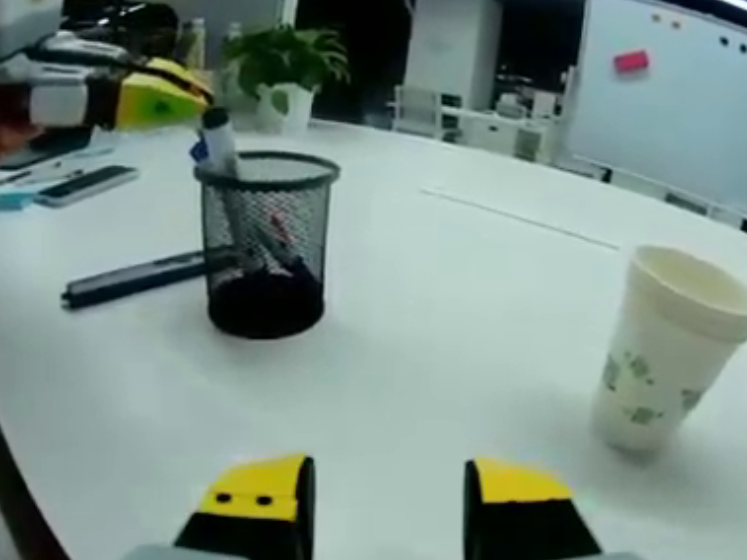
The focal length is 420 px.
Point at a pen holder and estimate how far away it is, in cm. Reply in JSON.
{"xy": [267, 211], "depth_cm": 21.0}
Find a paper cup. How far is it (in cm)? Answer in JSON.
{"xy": [686, 314], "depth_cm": 13.9}
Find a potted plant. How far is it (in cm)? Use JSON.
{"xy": [284, 64], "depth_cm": 92.3}
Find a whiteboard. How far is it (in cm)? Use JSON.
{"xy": [718, 121], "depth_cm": 92.3}
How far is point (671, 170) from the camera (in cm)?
106.0
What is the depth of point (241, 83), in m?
0.999
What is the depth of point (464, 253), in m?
0.409
